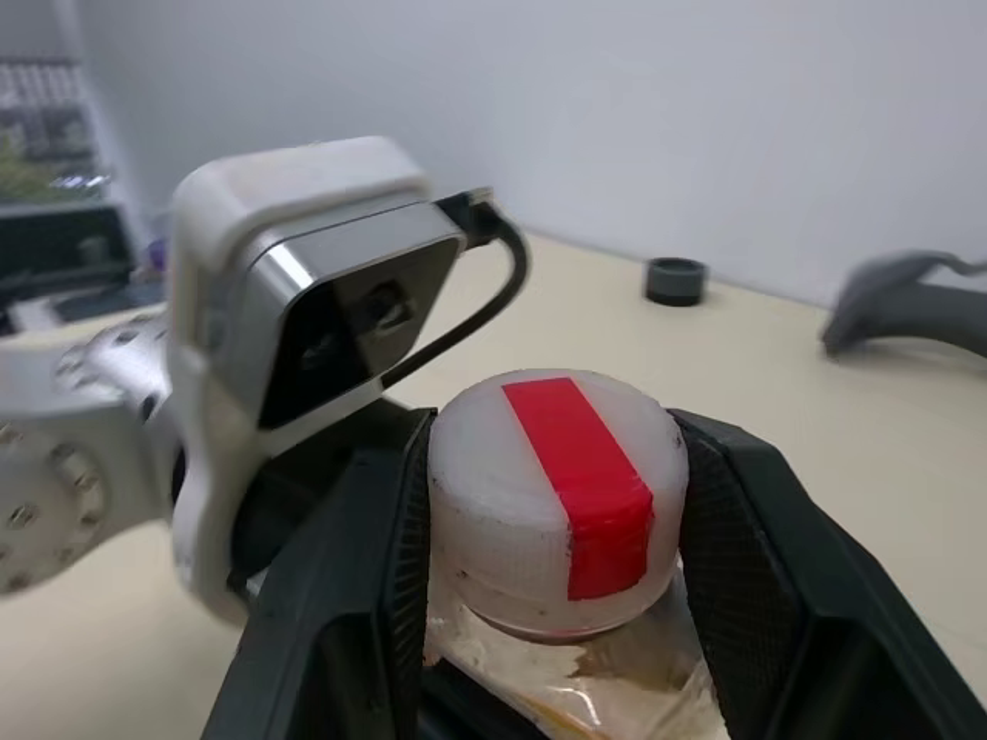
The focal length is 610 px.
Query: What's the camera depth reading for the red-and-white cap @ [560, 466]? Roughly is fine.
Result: 8 cm
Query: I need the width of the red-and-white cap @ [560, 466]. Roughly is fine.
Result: 3 cm
